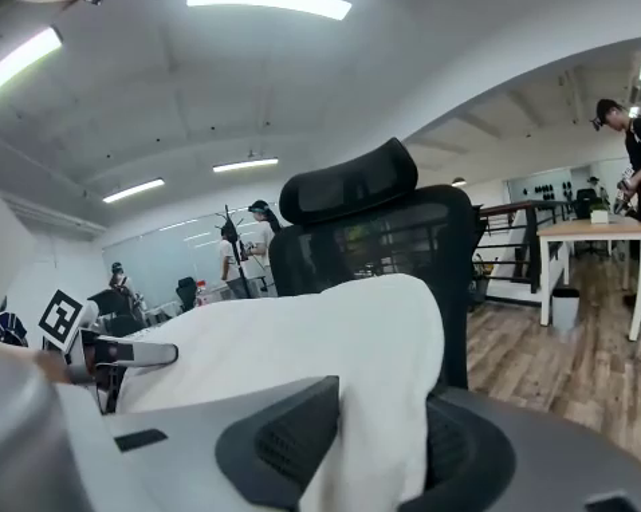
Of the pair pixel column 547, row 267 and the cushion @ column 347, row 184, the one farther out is pixel column 547, row 267.
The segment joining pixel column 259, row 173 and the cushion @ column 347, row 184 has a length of 16.2 feet.
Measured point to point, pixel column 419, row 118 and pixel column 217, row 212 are 14.2 feet apart.
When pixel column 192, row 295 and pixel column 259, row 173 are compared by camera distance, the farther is pixel column 259, row 173.
